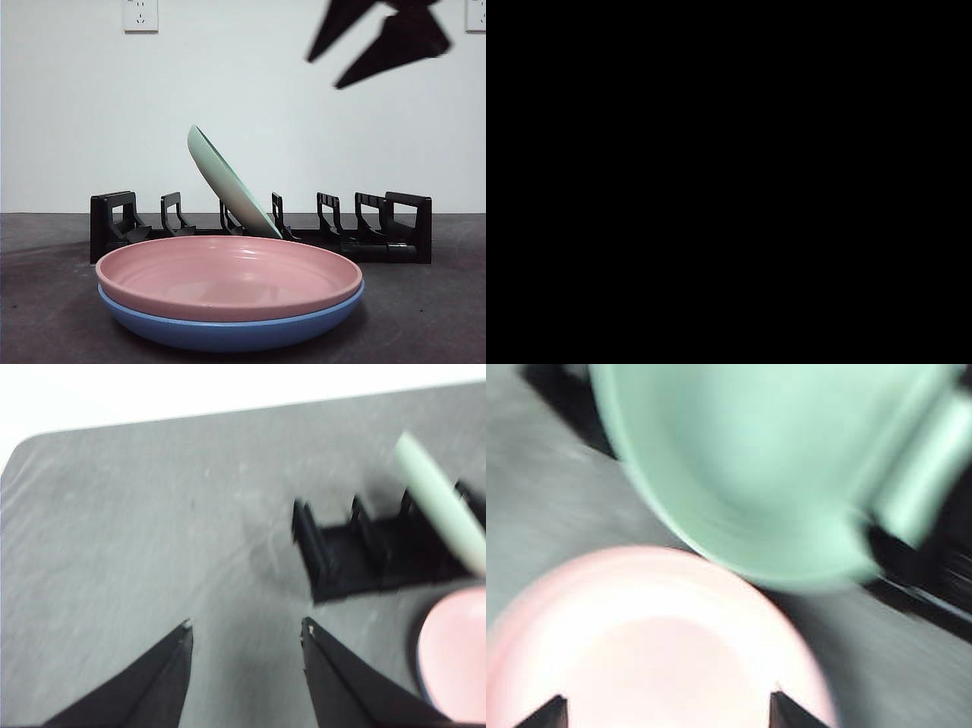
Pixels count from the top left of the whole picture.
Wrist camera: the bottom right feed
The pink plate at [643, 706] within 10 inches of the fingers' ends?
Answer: yes
